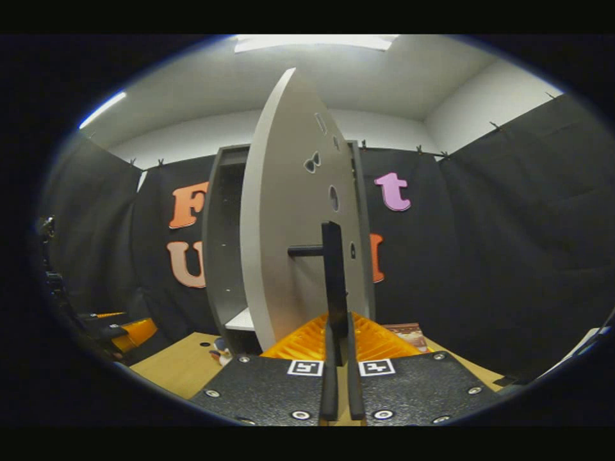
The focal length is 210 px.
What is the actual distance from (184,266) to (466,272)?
1.516 metres

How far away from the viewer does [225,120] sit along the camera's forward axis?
181.7cm

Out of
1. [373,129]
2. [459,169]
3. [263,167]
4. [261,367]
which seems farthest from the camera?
[373,129]

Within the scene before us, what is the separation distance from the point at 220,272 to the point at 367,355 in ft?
1.770

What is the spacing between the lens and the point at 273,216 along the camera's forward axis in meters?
0.125

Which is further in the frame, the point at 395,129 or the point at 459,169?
the point at 395,129

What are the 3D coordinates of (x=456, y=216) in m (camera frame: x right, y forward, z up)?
(0.855, 0.949, 0.099)

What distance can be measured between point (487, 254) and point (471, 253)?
0.336ft

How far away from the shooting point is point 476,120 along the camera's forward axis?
1.161 metres

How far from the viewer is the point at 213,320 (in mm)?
903

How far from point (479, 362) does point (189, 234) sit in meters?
1.737

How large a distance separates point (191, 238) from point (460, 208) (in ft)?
4.907

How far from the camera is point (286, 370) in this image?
0.064m

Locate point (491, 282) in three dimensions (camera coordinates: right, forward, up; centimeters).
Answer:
(89.1, 66.9, -29.0)

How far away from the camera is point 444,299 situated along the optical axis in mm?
847

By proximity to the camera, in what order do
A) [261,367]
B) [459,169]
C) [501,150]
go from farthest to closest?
[459,169]
[501,150]
[261,367]

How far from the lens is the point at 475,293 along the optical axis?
74.4 centimetres

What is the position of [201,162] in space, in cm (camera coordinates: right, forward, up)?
(-65.6, 105.6, 45.8)

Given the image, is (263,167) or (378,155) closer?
(263,167)

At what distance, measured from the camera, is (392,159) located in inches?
43.43

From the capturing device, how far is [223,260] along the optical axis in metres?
0.569

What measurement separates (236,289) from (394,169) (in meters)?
1.074
